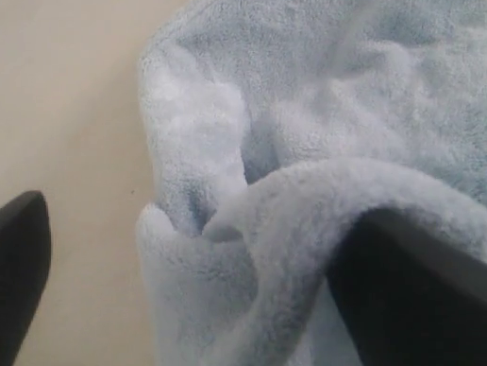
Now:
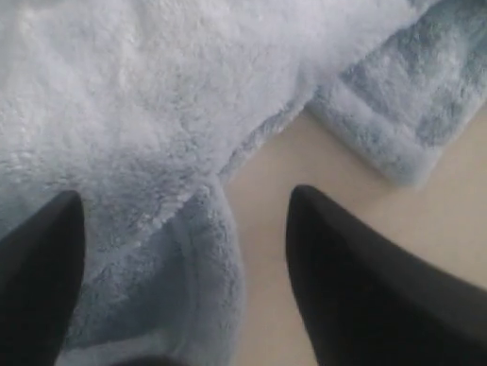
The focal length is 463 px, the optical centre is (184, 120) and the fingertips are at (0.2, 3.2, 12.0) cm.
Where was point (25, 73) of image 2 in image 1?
[339, 117]
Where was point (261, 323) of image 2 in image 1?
out of view
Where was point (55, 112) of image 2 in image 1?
[363, 137]
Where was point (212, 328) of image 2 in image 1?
out of view
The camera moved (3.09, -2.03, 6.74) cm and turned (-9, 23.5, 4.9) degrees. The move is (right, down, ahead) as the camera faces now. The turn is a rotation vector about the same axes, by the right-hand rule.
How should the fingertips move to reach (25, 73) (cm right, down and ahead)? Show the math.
In image 1: (339, 117)
Lens distortion: small
Without the rotation = (339, 117) rotated by (9, -23.5, -4.9) degrees = (140, 40)
Shift in x = 140 − 25 = 115 px
Pixels from centre = 140 − 184 = -44 px
Depth = (focal length × move right − pixels from centre × move ahead) ÷ shift = (463 × 3.09 − (-44) × 6.74) ÷ 115 = (1430.67 − (-296.56)) ÷ 115 = 1727.23 ÷ 115 = 15.0 cm
Right of the camera = (x − centre x) × depth ÷ focal length = (25 − 184) × 15.0 ÷ 463 = -5.2 cm
Down from the camera = (y − centre y) × depth ÷ focal length = (73 − 120) × 15.0 ÷ 463 = -1.5 cm
Offset = (right, down, depth) − fingertips = (-5.2, -1.5, 15.0) − (0.2, 3.2, 12.0) = (-5.4, -4.7, 3.0) cm
Between the fingers? no
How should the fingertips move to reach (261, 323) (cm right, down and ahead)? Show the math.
In image 1: out of view, so can't triangulate
Estimated depth ≈ 19.0 cm
Right of the camera = (x − centre x) × depth ÷ focal length = (261 − 184) × 19.0 ÷ 463 = 3.2 cm
Down from the camera = (y − centre y) × depth ÷ focal length = (323 − 120) × 19.0 ÷ 463 = 8.3 cm
Offset = (right, down, depth) − fingertips = (3.2, 8.3, 19.0) − (0.2, 3.2, 12.0) = (3.0, 5.1, 7.0) cm
Between the fingers? no
